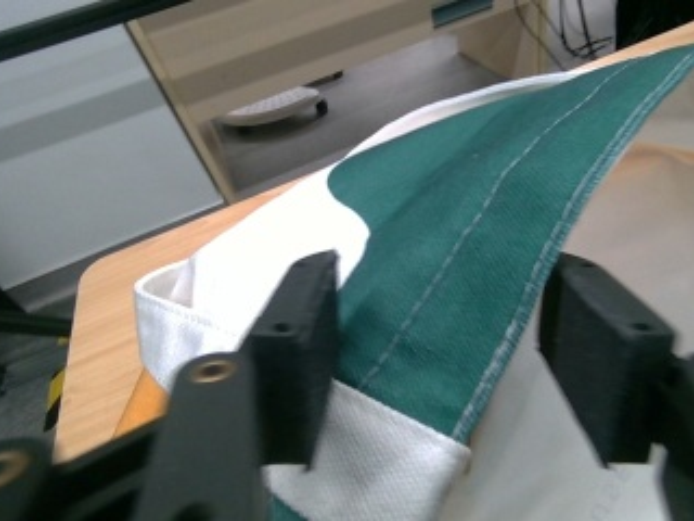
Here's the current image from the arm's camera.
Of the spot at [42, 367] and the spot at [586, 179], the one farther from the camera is the spot at [42, 367].
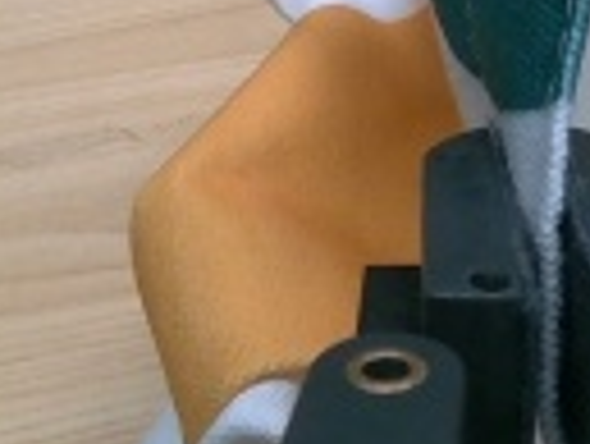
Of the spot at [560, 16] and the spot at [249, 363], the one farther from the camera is the spot at [249, 363].
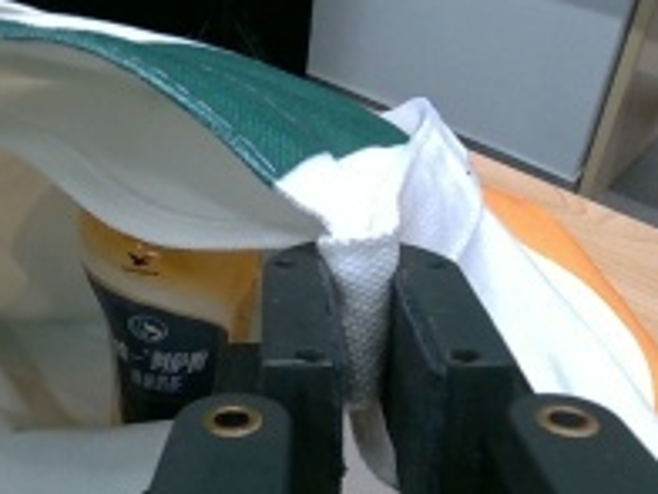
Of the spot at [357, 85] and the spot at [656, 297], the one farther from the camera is the spot at [357, 85].
